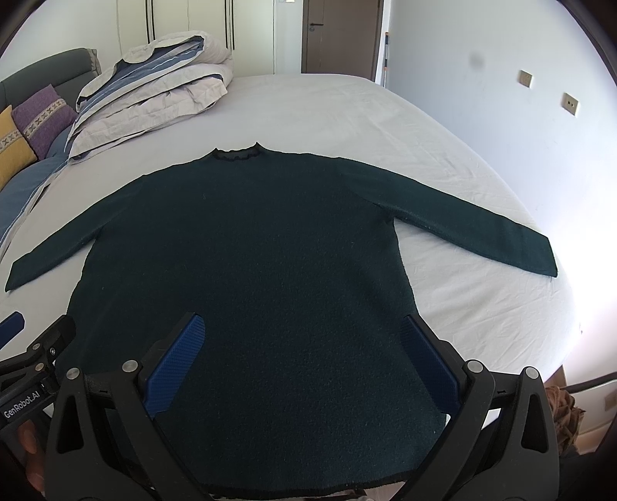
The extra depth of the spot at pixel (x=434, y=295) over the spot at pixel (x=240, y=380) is 7.0 cm.
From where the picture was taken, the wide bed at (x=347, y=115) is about 64.2 cm away.
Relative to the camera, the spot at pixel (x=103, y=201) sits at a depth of 37.3 cm.
